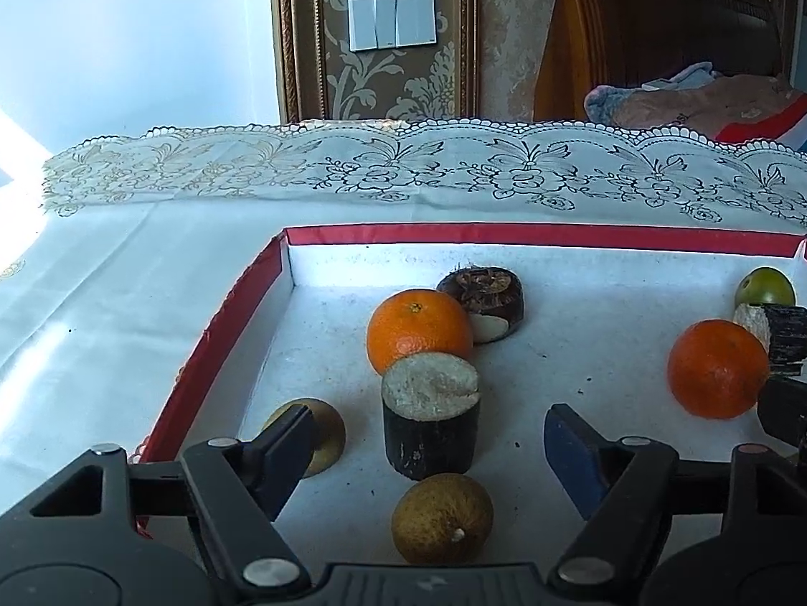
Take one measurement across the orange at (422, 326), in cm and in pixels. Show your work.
True span ≈ 4.1 cm
Opposite edges: (366, 337), (469, 318)
Apparent span = √((469 - 366)² + (337 - 318)²) = 105 px
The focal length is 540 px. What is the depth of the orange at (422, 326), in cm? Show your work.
Depth = focal length × true span / apparent span = 540 × 4.1 / 105 = 21.1 cm
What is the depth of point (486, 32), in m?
1.020
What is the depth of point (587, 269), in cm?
28.1
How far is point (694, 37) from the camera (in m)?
1.369
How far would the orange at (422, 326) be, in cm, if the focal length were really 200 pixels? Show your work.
Depth = focal length × true span / apparent span = 200 × 4.1 / 105 = 7.8 cm
